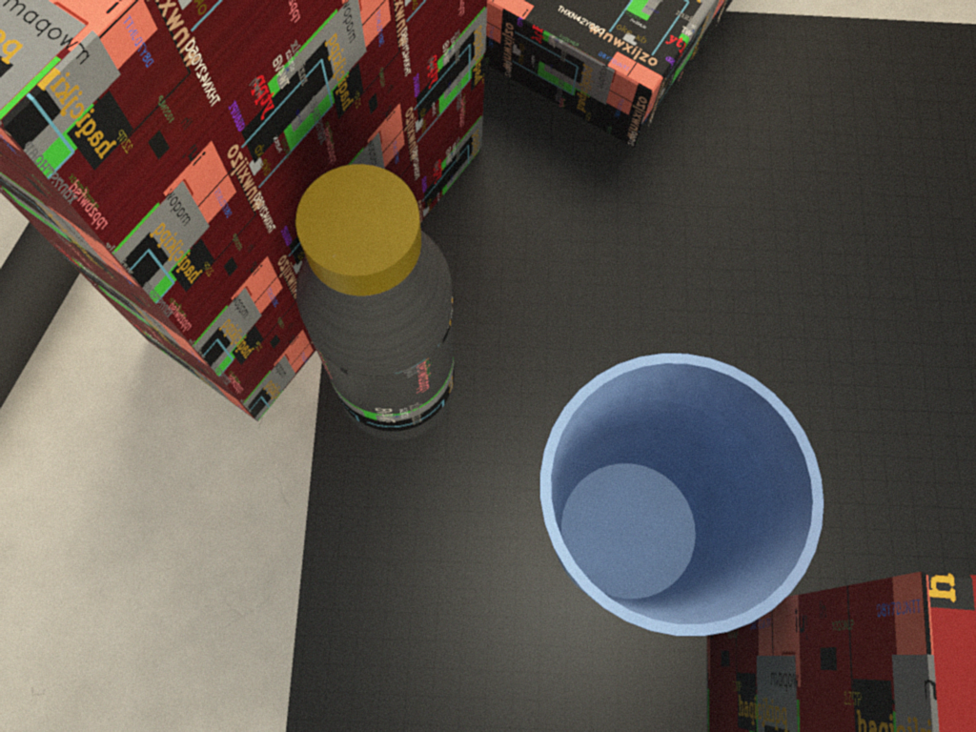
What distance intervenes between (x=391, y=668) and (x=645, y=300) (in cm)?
17.3

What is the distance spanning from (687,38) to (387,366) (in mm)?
194

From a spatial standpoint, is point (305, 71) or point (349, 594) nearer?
point (305, 71)

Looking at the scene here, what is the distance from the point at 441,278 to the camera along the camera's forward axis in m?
0.263

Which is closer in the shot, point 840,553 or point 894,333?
point 840,553

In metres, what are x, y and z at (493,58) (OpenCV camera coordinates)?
(0.002, -0.132, 0.402)

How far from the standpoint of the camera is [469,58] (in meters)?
0.325

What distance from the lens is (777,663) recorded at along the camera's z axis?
0.262 metres

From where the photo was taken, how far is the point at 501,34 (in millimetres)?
384

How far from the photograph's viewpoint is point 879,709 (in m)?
0.196

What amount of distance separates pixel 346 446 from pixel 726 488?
14.1 cm

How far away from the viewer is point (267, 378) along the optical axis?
0.341 meters

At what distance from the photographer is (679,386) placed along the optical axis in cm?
28.8

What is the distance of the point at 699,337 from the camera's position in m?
0.375

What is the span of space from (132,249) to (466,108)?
0.558 feet

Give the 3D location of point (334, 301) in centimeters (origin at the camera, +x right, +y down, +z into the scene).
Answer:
(-4.0, -1.7, 24.5)

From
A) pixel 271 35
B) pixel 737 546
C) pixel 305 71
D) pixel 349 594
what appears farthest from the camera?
pixel 349 594

